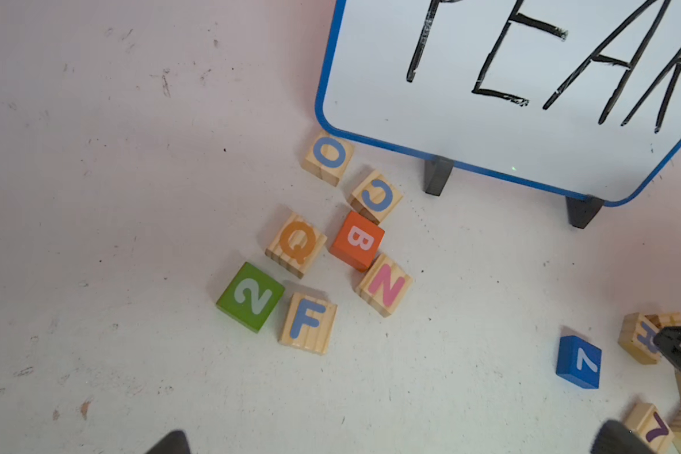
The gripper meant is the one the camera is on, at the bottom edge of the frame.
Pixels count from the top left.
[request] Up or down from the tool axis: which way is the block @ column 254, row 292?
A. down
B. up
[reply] A
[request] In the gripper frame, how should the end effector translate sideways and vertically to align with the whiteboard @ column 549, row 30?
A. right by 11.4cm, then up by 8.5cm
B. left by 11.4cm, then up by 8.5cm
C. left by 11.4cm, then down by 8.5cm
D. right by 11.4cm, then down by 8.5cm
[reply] A
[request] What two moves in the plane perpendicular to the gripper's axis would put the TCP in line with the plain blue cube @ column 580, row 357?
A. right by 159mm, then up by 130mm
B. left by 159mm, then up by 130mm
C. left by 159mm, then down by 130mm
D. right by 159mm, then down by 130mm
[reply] D
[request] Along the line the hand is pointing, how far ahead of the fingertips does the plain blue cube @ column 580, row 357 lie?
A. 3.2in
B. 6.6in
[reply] B
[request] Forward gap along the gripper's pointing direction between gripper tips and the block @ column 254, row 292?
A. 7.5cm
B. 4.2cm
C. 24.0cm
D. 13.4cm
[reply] D
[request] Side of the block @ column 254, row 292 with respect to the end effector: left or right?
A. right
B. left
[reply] B
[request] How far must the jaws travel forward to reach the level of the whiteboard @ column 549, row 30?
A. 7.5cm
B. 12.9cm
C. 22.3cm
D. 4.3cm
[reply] C
